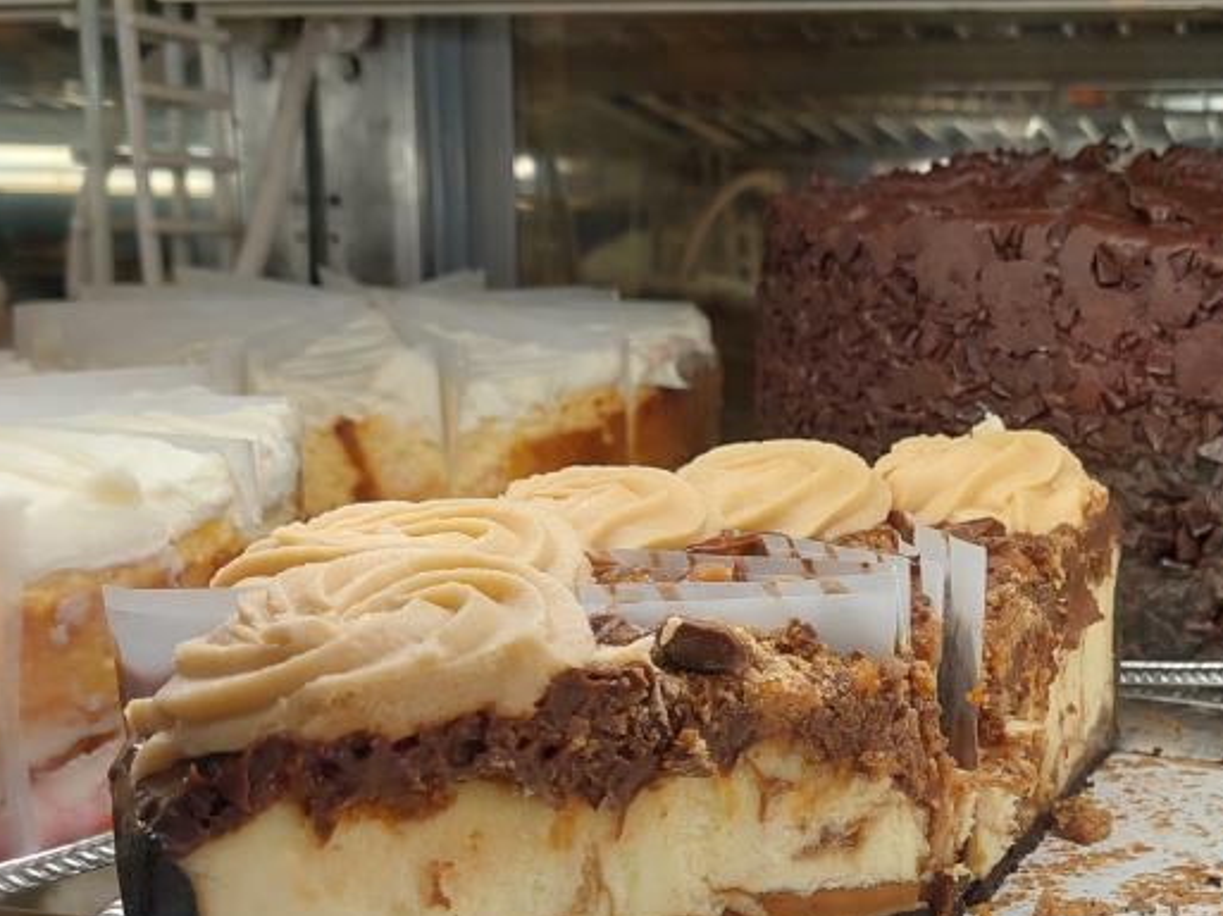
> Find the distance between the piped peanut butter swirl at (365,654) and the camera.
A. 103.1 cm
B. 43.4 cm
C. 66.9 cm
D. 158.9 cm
B
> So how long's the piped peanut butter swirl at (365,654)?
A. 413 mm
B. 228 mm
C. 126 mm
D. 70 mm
D
